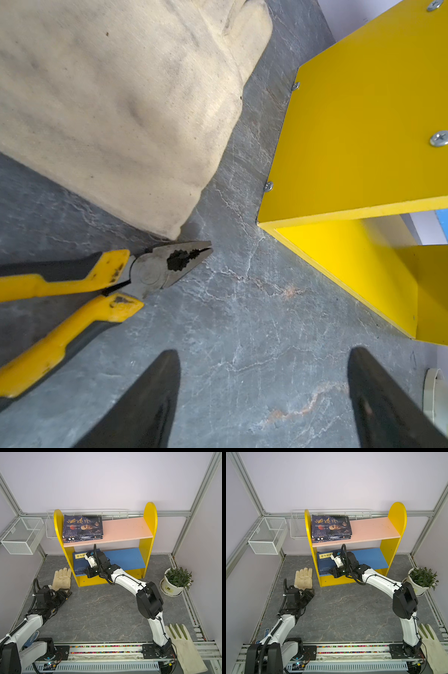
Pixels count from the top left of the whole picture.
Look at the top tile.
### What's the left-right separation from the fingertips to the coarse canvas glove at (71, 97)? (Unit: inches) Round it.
4 left

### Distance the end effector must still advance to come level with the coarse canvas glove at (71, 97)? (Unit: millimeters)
82

